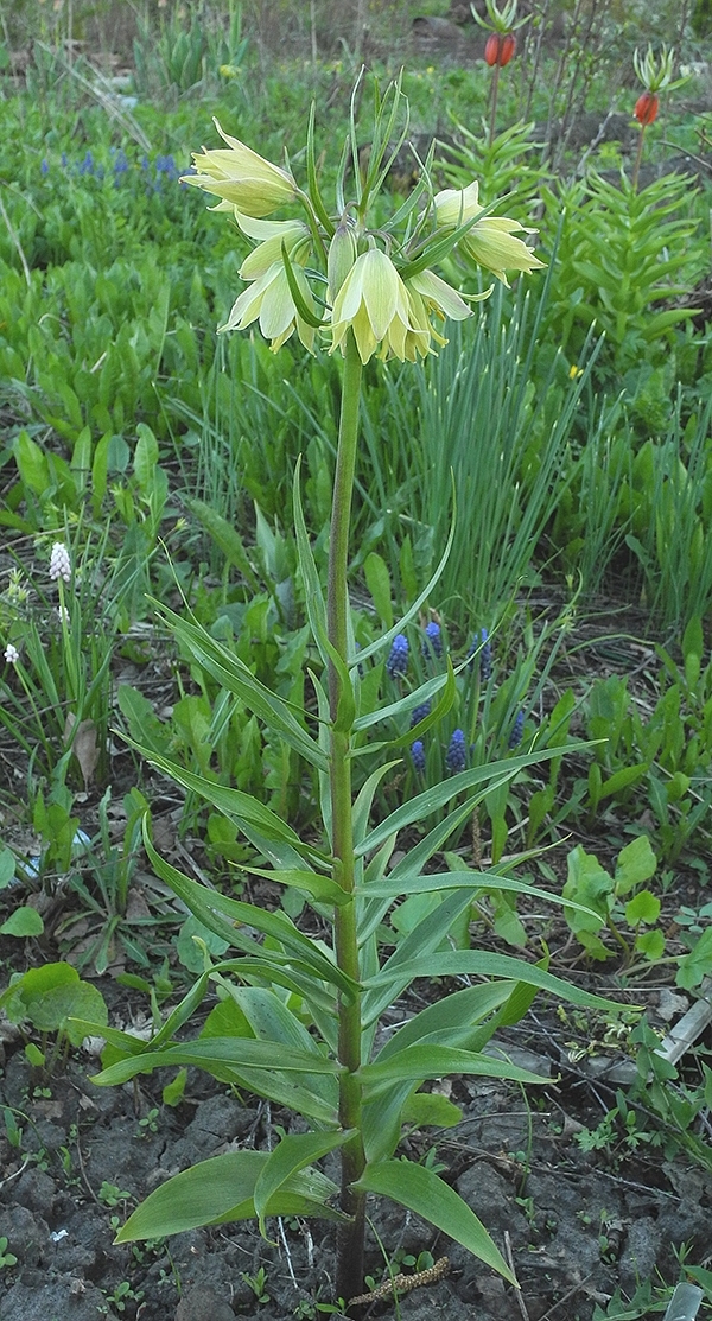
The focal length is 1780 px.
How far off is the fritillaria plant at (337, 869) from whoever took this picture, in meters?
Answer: Close to 1.17 m.
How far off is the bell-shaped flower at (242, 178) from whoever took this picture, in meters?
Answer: Close to 1.06 m.
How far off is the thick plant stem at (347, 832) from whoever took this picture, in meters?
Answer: Close to 1.16 m.
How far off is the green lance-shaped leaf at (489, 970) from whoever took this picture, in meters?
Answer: Close to 1.13 m.
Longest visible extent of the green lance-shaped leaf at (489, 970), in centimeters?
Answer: Roughly 16 cm.
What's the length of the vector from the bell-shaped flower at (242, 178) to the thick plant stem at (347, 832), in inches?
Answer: I'd say 16 in.
